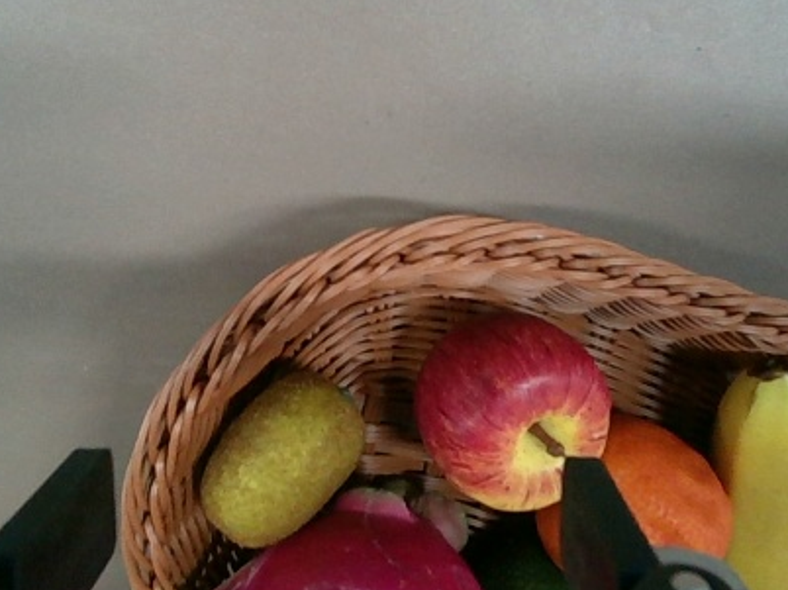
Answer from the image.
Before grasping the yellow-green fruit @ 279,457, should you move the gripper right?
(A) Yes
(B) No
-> (B)
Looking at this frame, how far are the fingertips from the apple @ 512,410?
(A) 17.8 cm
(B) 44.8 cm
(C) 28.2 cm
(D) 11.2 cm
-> (D)
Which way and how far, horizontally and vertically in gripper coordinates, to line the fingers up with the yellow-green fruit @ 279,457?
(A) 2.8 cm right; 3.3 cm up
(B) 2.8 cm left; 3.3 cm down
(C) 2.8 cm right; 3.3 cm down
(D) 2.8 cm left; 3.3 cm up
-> (B)
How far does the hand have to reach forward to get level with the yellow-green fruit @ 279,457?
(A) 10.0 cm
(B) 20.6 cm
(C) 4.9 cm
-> (A)
